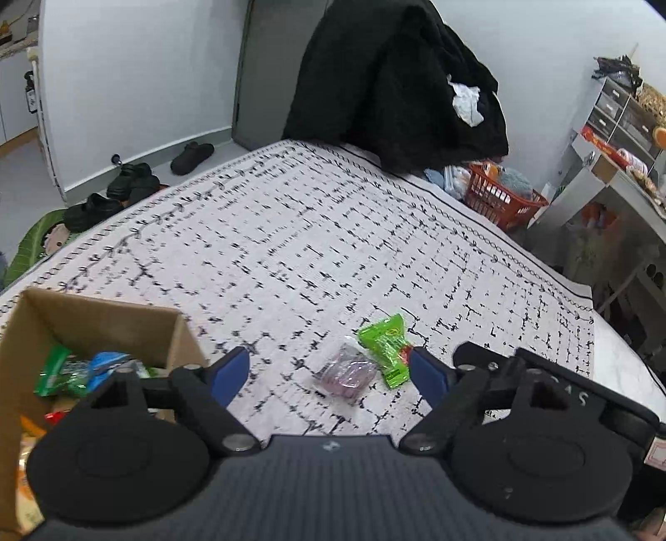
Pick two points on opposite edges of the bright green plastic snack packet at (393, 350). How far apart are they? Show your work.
Actual span ~ 3.6 cm
Endpoints: (374, 359), (410, 344)
Span in pixels = sqrt((410 - 374)**2 + (359 - 344)**2) = 39 px
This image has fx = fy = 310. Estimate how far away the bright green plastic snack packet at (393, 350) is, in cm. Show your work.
Depth = focal length * actual span / span in pixels = 310 * 3.6 / 39 = 28.6 cm
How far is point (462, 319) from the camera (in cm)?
33.0
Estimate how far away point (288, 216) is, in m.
0.389
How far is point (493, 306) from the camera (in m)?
0.351
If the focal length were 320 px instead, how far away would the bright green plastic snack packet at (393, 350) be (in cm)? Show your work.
Depth = focal length * actual span / span in pixels = 320 * 3.6 / 39 = 29.5 cm
